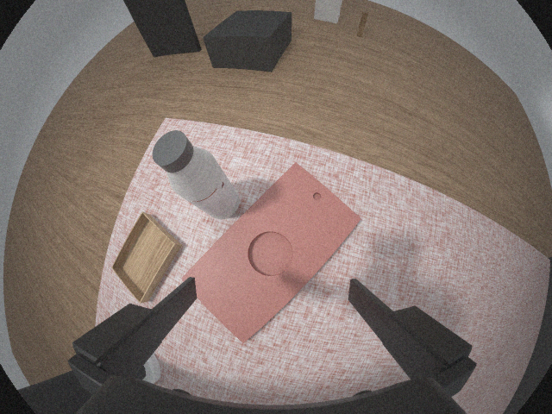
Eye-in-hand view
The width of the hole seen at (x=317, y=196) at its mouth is 1.0 centimeters.
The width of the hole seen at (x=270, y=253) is 5.3 centimeters.
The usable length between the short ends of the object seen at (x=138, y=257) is 10.4 centimeters.
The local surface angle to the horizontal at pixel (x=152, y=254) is 0 deg.
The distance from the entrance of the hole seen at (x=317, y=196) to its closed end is 0.5 centimeters.
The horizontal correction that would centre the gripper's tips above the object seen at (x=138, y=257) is 19.2 centimeters.
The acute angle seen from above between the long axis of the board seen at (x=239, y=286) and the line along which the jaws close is 47 deg.
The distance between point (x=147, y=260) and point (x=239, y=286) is 14.7 centimeters.
